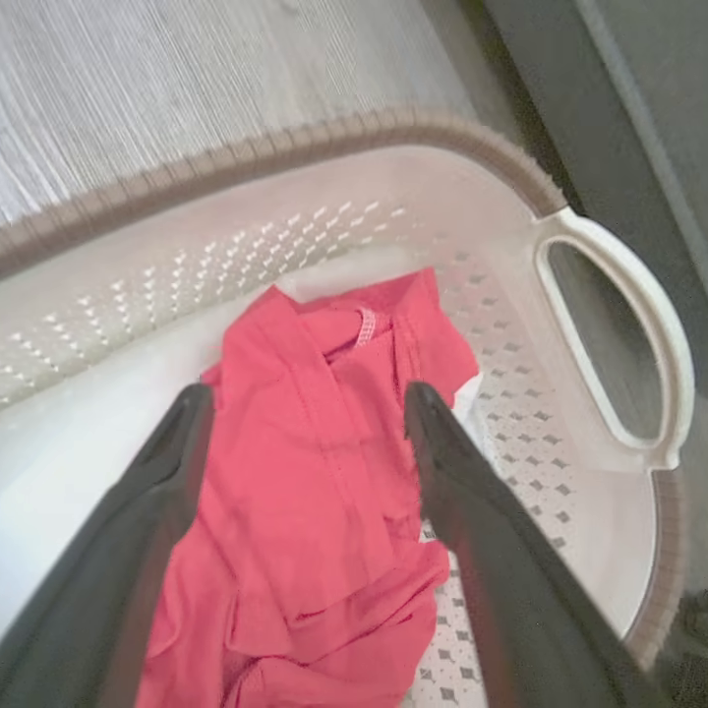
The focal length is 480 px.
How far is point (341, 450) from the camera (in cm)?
20.4
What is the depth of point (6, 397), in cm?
18.5
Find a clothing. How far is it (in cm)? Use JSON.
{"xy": [306, 573], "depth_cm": 20.4}
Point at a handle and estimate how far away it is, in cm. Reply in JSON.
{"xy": [563, 227], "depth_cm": 17.9}
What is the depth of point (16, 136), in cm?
26.5
